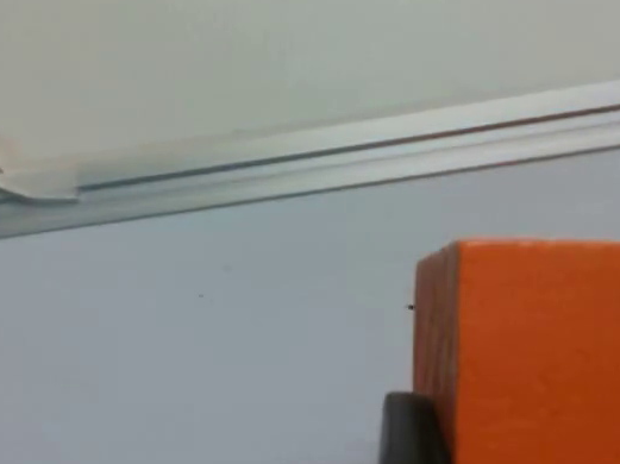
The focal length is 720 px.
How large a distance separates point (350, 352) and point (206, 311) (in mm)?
40

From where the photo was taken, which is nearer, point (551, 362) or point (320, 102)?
point (551, 362)

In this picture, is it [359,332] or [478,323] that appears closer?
[478,323]

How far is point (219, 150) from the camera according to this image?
19.5 centimetres

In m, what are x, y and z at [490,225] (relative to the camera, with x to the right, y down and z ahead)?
(0.047, -0.002, 0.188)

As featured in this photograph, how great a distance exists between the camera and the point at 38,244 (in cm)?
19.7

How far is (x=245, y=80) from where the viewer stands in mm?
196

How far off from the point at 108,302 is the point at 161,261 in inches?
0.72

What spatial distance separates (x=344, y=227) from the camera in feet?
0.627

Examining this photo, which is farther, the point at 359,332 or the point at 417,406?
the point at 359,332

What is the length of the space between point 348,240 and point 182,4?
0.254 ft

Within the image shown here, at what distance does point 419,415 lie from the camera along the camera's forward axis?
10.6 cm

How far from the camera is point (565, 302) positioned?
0.097m

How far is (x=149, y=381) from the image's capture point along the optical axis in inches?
7.69

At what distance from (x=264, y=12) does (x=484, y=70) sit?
0.197 ft

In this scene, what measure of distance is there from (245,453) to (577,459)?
0.116m

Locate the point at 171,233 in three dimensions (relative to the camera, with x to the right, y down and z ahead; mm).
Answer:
(-37, 0, 195)

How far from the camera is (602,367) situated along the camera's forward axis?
9.6 cm

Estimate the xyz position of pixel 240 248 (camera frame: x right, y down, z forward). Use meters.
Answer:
(-0.018, 0.004, 0.193)

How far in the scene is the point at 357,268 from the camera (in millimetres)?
191

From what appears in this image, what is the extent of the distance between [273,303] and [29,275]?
6.7cm
